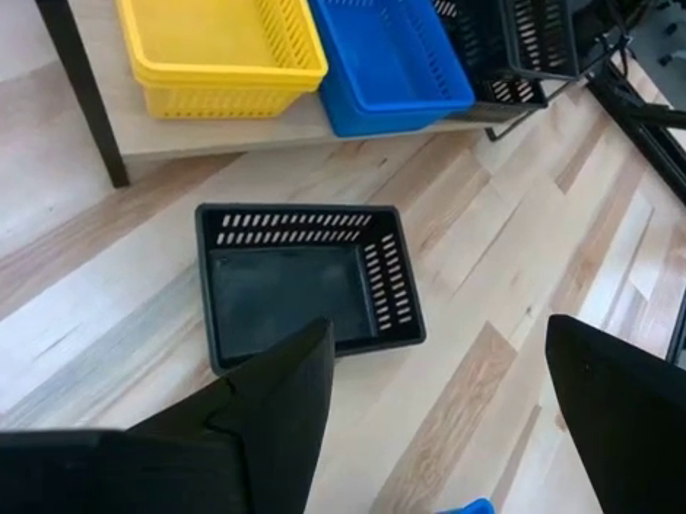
the black basket near (299, 263) side relative to gripper (left/right) = left
fingertip distance (the yellow basket near (225, 51)) = 310 millimetres
pre-approach end effector alignment for the blue basket near (394, 85) = 14 millimetres left / 54 millimetres up
remaining fingertip advance to the black basket near (299, 263) = 267 millimetres
the blue basket near (394, 85) depth estimate = 432 millimetres
